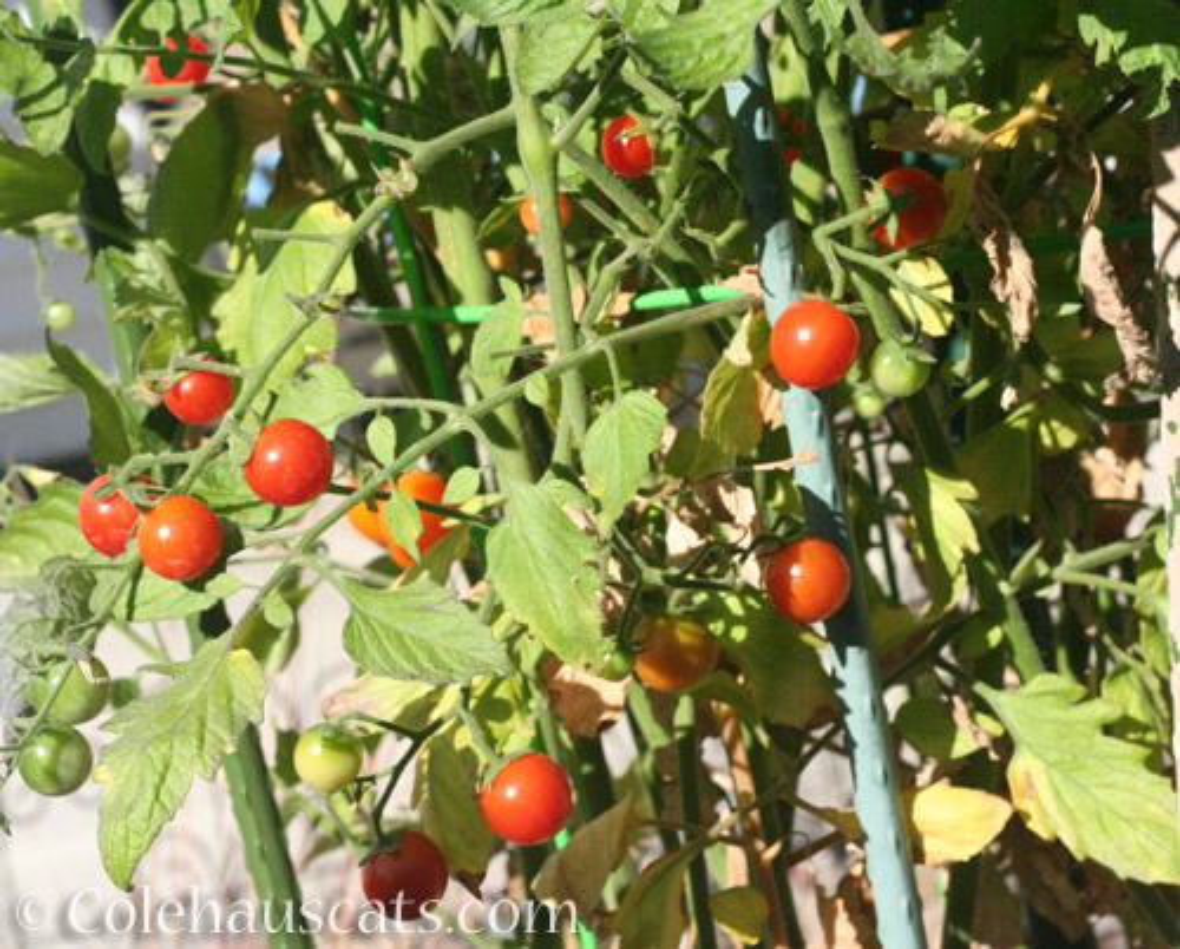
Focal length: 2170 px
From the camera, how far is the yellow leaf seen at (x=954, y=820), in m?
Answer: The camera is 0.659 metres from the yellow leaf seen at (x=954, y=820).
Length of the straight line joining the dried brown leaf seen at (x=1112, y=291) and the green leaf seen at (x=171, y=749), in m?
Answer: The distance is about 0.282 metres.
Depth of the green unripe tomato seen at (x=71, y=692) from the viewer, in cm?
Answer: About 59.9 centimetres.
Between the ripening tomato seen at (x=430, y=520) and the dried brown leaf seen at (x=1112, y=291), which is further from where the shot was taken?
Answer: Farther: the ripening tomato
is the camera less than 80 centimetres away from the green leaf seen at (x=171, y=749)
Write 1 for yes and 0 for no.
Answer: 1
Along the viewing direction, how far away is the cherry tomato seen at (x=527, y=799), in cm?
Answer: Around 60.4 centimetres.
